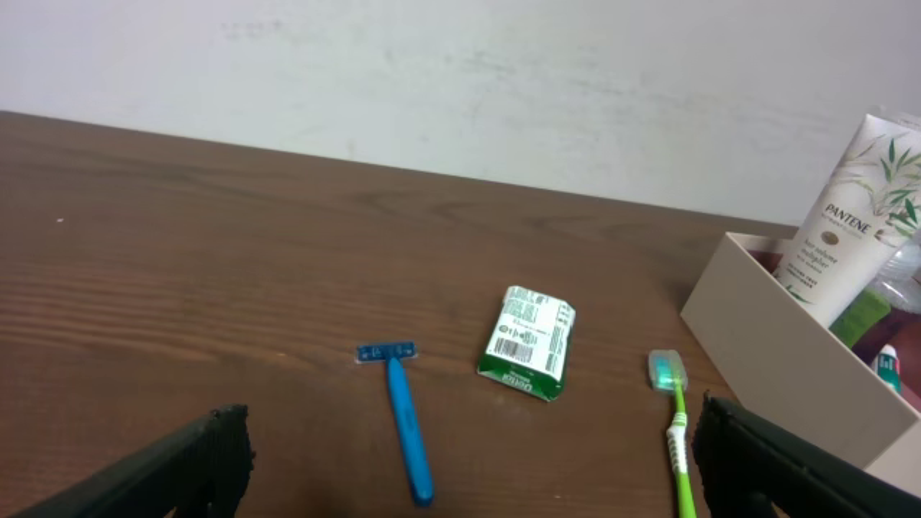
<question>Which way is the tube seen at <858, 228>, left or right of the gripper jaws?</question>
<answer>Right.</answer>
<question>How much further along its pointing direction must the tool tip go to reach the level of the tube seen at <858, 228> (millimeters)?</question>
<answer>Roughly 210 millimeters.</answer>
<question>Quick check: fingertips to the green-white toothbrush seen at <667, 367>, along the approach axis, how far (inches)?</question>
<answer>Roughly 8.3 inches.</answer>
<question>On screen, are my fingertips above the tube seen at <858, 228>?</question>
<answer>Nope.</answer>
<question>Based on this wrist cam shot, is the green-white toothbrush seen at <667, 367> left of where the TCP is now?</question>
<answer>Nope.</answer>
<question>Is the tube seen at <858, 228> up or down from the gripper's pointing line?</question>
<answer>Down.</answer>
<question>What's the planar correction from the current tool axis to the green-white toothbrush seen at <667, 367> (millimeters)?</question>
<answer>Right by 154 millimeters and down by 157 millimeters.</answer>
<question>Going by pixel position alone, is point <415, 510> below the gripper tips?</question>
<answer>Yep.</answer>
